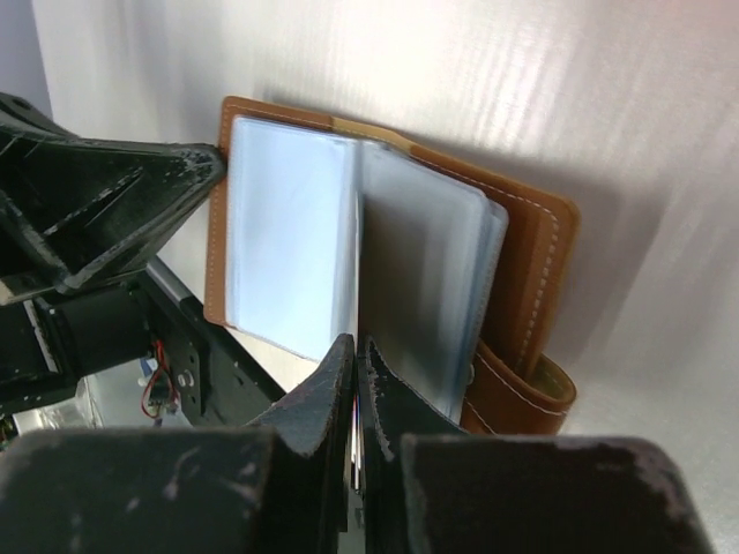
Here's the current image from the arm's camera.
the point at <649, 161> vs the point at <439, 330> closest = point at <649, 161>
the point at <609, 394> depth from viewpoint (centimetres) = 12
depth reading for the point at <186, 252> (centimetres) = 31
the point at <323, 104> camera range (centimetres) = 17
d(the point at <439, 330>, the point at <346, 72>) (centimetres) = 10
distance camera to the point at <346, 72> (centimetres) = 16
